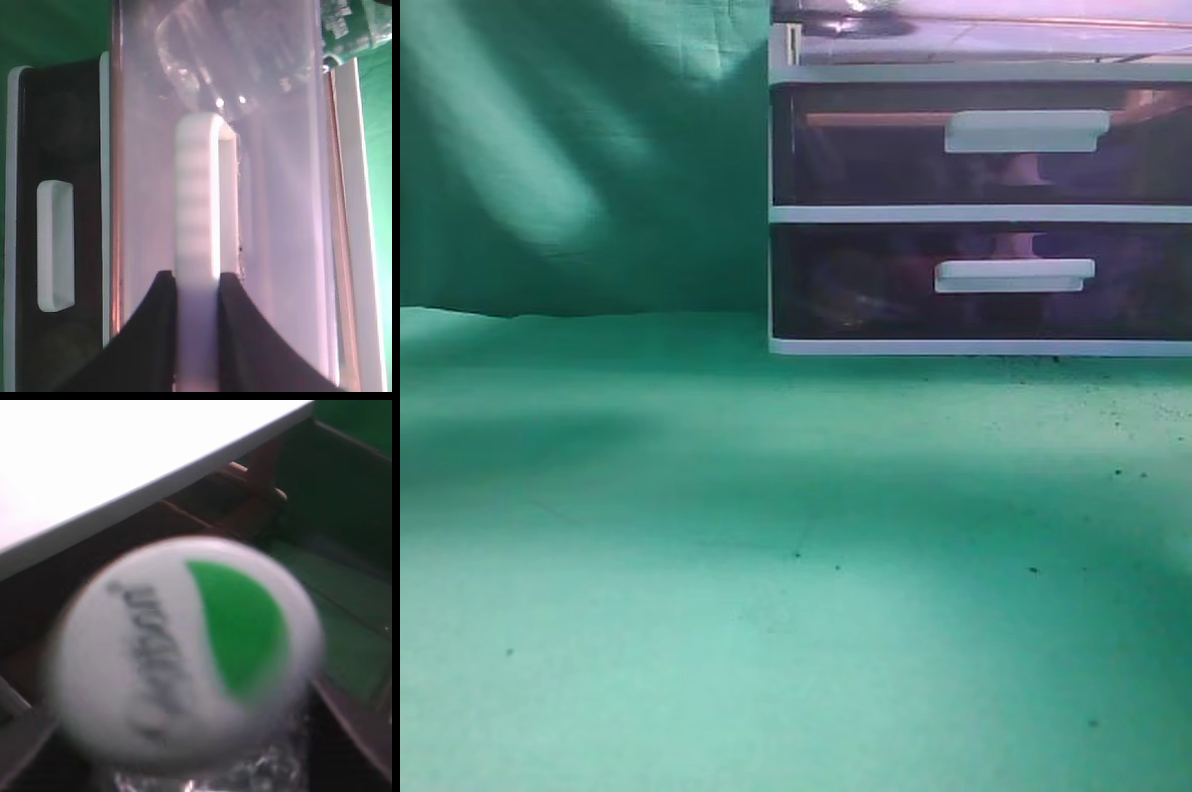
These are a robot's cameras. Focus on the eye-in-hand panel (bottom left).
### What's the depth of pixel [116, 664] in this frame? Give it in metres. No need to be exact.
Approx. 0.07 m

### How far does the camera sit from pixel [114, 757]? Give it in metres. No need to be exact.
Approx. 0.07 m

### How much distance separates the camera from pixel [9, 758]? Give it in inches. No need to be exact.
Approx. 3 in

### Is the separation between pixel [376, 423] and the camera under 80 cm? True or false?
True

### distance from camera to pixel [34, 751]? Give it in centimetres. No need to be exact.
Approx. 7 cm

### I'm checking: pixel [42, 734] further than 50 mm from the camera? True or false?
True

